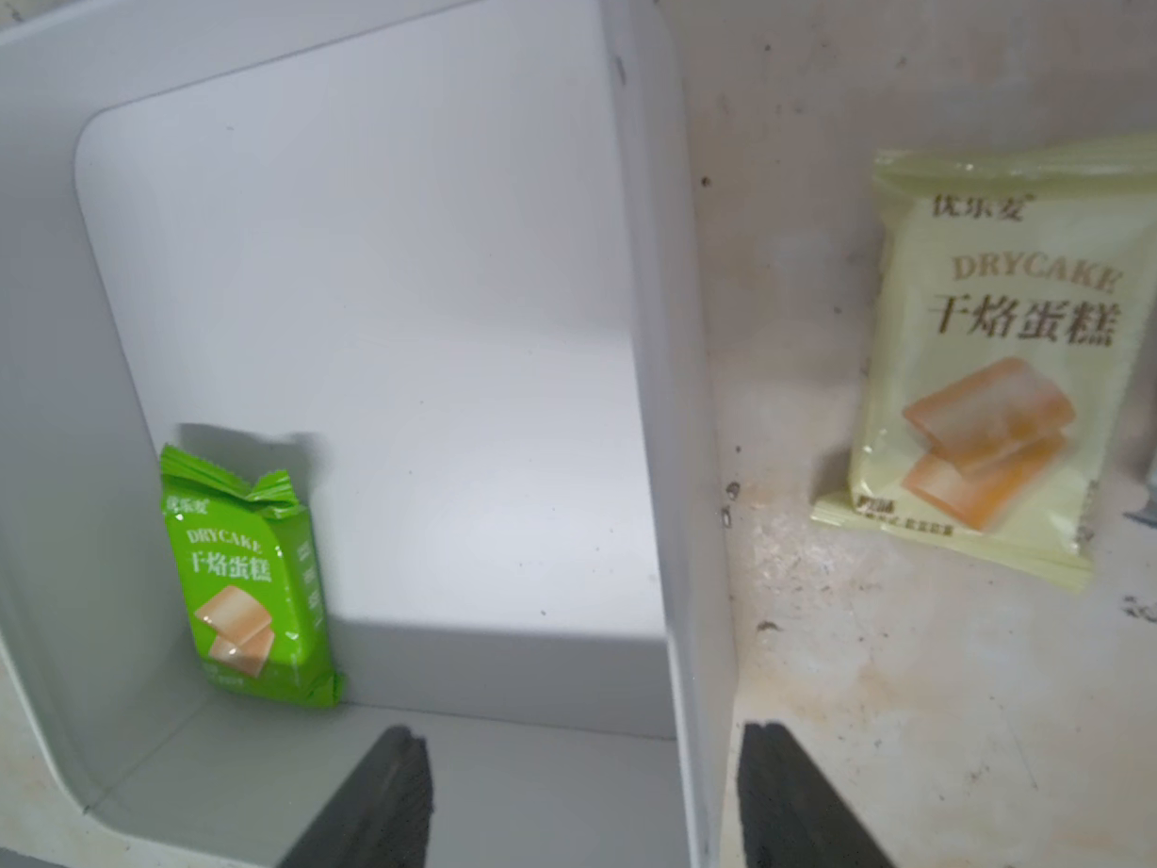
Input: right or left: where does the green cookie packet at (238, 527) have to go to get to the pale yellow packet at (1030, 240)?
Output: right
Input: Horizontal direction for moving the pale yellow packet at (1030, 240) to the white storage box at (289, 209)? (left/right)
Output: left
Input: Compared to the white storage box at (289, 209), which way vertically is the green cookie packet at (238, 527) in the image, down or up?
Output: down
